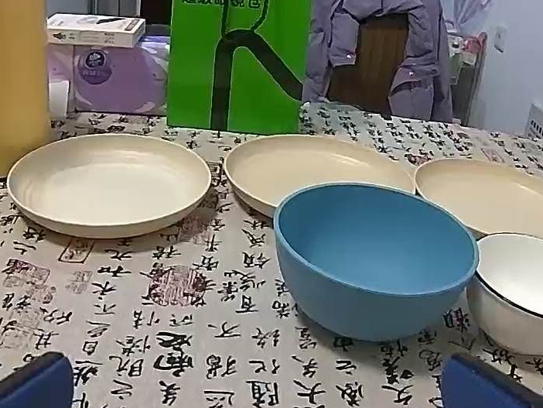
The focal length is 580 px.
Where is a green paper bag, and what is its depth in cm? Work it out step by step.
Position in the image: (237, 68)
Endpoints: (171, 18), (308, 32)
Span in the image = sqrt((308 - 171)^2 + (32 - 18)^2) = 138 px
Actual span ≈ 16.7 cm
Distance from the camera = focal length * actual span / span in the image = 580 * 16.7 / 138 = 70.2 cm
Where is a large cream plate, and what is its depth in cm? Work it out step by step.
Position in the image: (104, 183)
Endpoints: (8, 186), (209, 186)
Span in the image = 209 - 8 = 201 px
Actual span ≈ 19.6 cm
Distance from the camera = focal length * actual span / span in the image = 580 * 19.6 / 201 = 56.6 cm
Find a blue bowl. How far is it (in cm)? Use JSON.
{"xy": [375, 263], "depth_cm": 45.5}
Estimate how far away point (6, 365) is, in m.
0.339
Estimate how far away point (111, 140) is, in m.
0.618
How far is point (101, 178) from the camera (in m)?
0.578
